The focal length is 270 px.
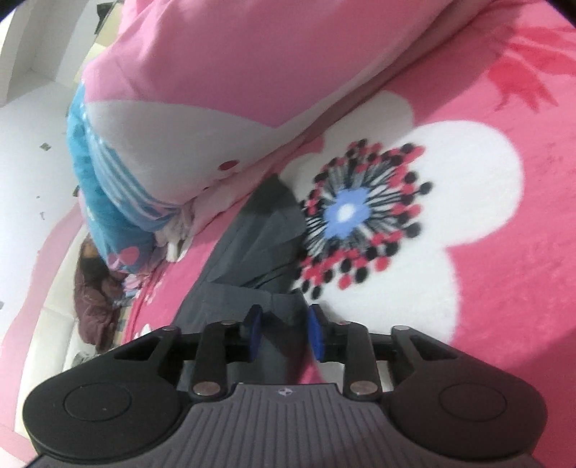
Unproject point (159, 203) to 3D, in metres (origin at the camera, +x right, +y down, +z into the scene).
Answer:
(-0.165, -0.057, 0.316)

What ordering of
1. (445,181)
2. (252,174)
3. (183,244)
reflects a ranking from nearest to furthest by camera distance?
(445,181) < (252,174) < (183,244)

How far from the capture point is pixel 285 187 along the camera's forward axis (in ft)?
0.830

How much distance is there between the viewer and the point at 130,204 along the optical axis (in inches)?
13.21

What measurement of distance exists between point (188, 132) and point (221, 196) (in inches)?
6.32

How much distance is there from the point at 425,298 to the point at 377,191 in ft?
0.258

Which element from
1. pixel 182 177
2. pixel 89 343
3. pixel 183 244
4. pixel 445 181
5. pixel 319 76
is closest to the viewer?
pixel 445 181

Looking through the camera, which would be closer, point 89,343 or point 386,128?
point 386,128

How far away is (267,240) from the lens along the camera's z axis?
23.6 centimetres

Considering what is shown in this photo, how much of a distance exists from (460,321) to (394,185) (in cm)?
9.2

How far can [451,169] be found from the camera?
0.398 ft

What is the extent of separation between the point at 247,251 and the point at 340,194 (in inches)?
4.27

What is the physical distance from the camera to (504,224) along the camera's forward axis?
8.8 centimetres

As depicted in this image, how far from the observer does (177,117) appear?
0.549 ft

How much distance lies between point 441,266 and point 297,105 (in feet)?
0.489

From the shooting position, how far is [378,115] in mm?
184

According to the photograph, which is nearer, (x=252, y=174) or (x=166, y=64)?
(x=166, y=64)

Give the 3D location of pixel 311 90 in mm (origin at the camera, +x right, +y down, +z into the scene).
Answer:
(17, -111, 167)

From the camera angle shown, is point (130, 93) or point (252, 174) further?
point (252, 174)

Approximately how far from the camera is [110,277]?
33.86 inches

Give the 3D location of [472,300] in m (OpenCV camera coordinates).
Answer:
(0.076, 0.022, 0.089)

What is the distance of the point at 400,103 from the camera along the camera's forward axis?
6.73 inches

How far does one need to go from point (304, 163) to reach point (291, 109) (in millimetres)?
68
